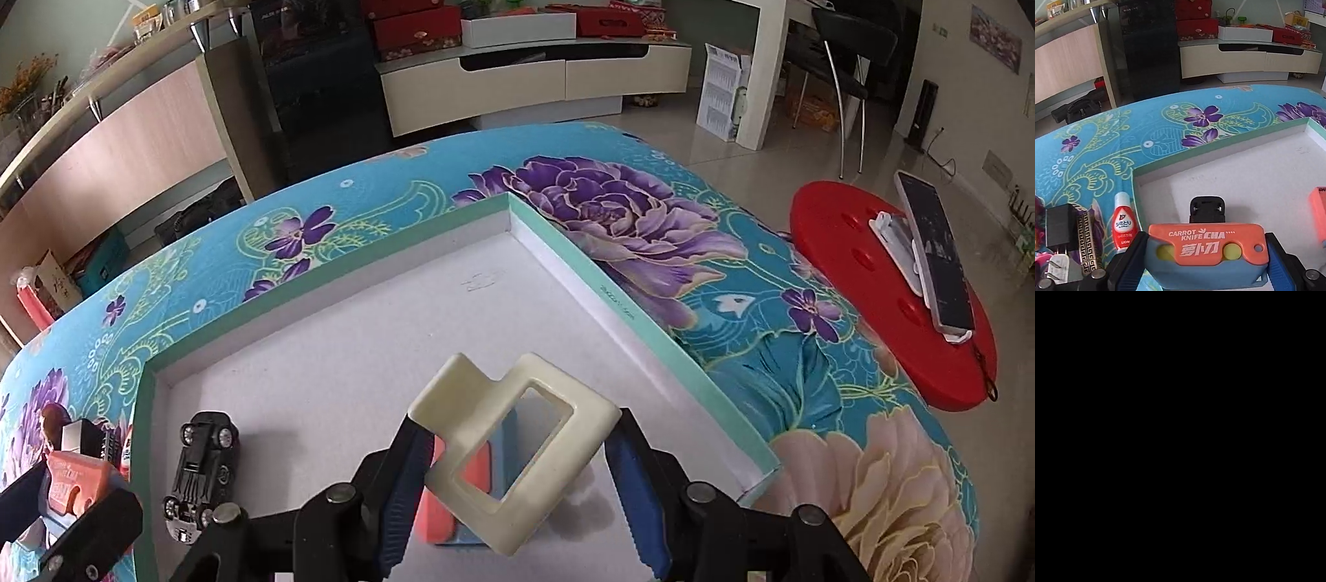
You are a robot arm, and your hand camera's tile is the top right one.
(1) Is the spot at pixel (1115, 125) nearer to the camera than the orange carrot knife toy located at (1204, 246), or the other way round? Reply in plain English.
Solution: Closer: the orange carrot knife toy located at (1204, 246)
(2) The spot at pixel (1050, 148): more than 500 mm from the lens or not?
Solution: No.
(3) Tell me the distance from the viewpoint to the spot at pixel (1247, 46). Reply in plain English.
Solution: 1254 mm.
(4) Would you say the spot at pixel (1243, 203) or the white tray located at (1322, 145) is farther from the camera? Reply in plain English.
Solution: It would be the white tray located at (1322, 145).
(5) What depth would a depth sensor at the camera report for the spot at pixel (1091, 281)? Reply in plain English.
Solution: Around 63 mm.
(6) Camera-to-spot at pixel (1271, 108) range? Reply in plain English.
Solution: The depth is 351 mm.
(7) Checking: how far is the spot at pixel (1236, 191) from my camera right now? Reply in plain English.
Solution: 222 mm from the camera.
